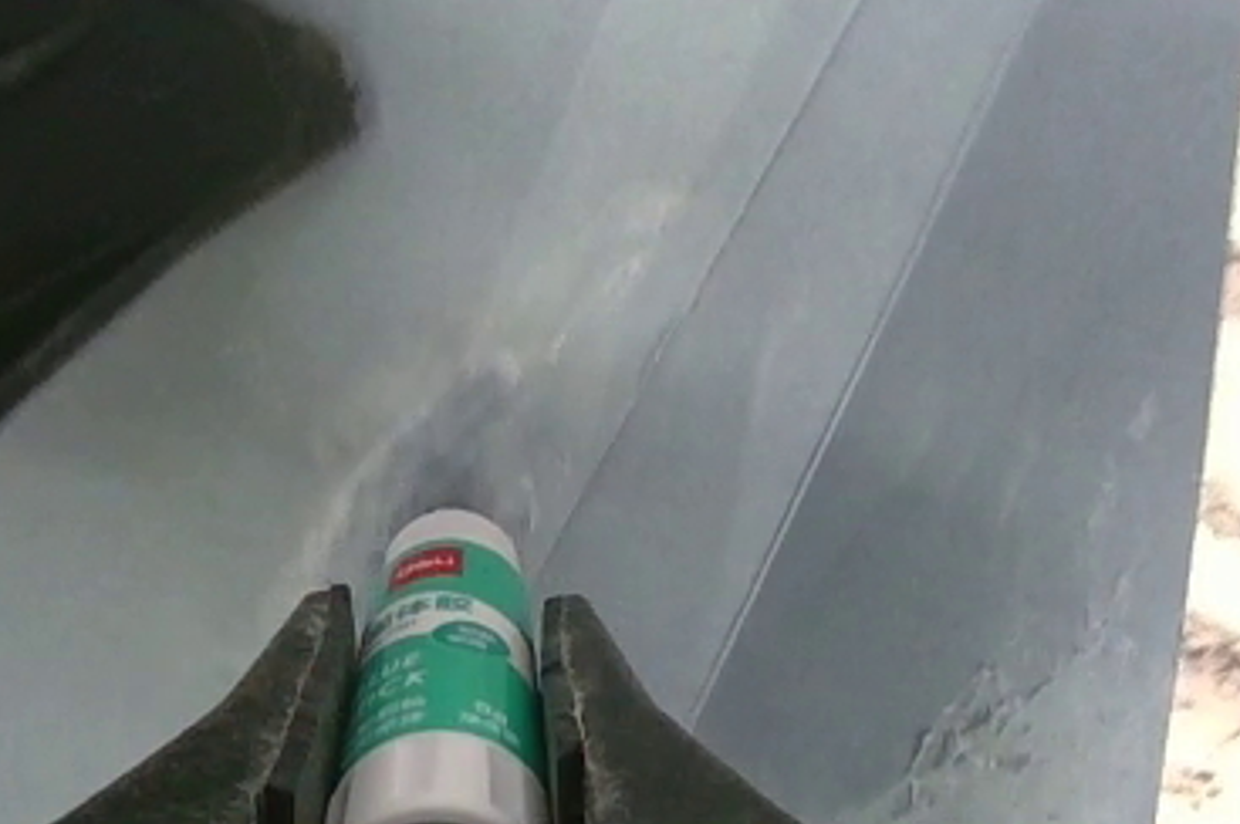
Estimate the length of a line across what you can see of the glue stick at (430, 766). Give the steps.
True size ≈ 1.7 cm
Endpoints: (342, 766), (542, 766)
Size in the image = 542 − 342 = 200 px
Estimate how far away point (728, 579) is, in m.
0.174
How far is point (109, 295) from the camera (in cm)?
12.5
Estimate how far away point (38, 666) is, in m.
0.185
